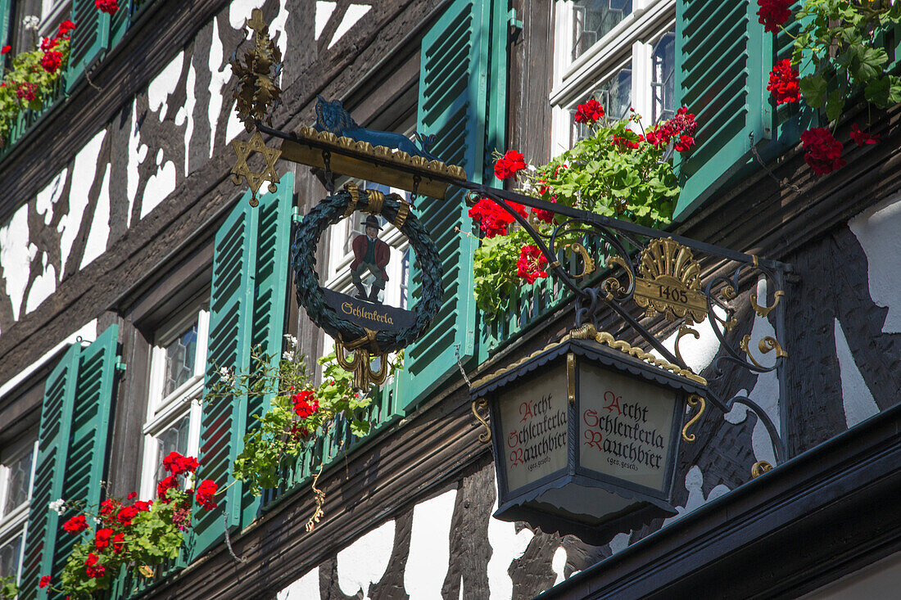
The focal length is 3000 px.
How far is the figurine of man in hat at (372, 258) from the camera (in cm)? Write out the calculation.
Opposite edges: (374, 215), (368, 301)
Real size ≈ 26.9 cm
Size in pixels = sqrt((374 - 368)^2 + (301 - 215)^2) = 86 px
Depth = focal length * real size / size in pixels = 3000 * 26.9 / 86 = 938.4 cm
